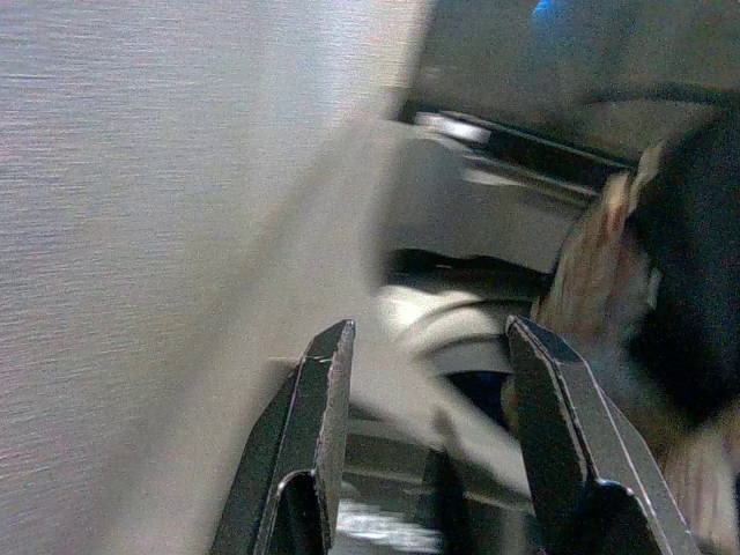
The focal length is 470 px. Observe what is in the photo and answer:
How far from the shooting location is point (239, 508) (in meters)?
0.064

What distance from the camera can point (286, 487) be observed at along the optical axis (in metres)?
0.066

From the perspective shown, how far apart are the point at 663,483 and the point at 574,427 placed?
14 mm

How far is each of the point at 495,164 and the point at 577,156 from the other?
68 mm

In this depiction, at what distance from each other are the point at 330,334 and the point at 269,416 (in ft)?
0.087

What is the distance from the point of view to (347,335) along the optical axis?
0.103 meters

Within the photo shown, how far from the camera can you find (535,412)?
0.282ft

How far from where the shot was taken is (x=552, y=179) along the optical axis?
15.34 inches

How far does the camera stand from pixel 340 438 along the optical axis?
0.283ft

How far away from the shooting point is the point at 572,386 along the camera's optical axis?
7.9cm

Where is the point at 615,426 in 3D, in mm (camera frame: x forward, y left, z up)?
(75, -38, -24)

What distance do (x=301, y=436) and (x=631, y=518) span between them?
0.048 m

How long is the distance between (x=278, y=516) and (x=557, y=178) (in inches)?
15.01

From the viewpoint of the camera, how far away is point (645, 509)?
0.206ft

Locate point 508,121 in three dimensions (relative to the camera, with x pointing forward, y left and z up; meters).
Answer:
(0.415, -0.119, 0.137)

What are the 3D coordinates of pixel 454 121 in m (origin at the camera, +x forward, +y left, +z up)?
(0.387, -0.067, 0.128)

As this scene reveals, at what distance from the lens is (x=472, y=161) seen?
0.385 m
